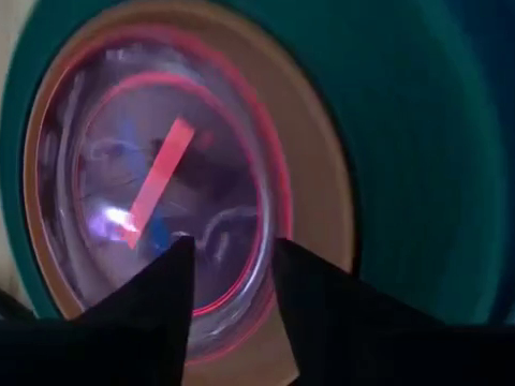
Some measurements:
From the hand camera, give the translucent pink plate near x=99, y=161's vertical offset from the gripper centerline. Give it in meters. Around 0.011m up, I think.
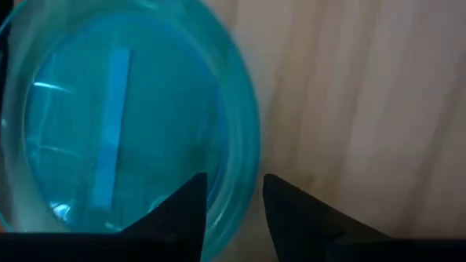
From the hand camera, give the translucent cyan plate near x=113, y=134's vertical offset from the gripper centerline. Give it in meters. Around 0.019m up, I think.
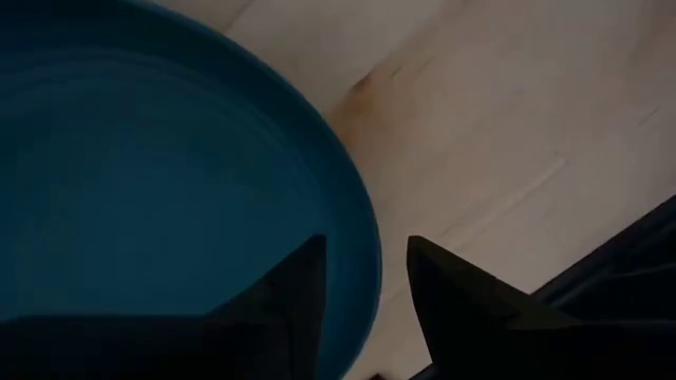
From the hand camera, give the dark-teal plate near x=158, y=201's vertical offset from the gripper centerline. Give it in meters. Around 0.005m up, I think.
